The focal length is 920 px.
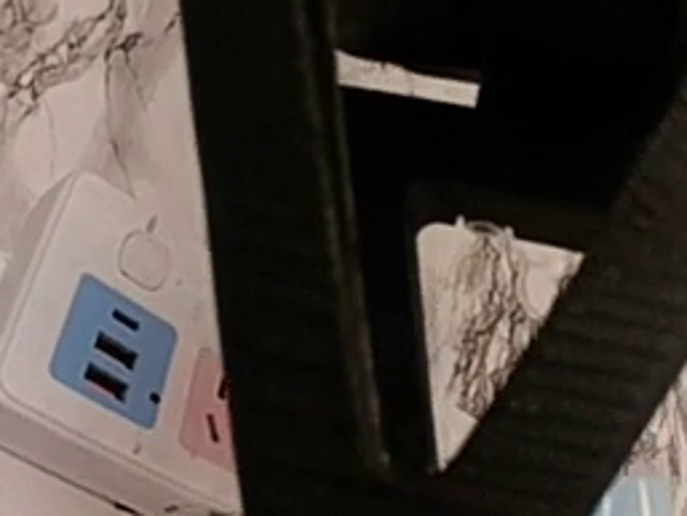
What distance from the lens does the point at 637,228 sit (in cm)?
5.8

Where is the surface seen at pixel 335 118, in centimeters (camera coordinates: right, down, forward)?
(-0.1, -1.0, 6.6)

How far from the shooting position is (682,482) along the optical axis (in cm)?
51.2

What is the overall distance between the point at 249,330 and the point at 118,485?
0.198 m

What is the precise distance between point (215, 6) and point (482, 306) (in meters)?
0.378

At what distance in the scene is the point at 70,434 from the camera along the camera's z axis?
226 millimetres

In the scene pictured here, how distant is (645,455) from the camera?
19.33 inches

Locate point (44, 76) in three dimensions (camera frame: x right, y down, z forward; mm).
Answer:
(-103, -61, 300)

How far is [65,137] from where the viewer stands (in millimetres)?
298

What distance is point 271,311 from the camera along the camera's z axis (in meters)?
0.064

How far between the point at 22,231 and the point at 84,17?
0.100 metres

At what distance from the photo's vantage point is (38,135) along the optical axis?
290 mm

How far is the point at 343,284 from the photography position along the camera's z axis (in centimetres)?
6.4

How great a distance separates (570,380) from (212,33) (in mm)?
35

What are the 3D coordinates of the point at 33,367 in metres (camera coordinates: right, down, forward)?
(-0.079, 0.028, 0.224)

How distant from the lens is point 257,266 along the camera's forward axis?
65 mm
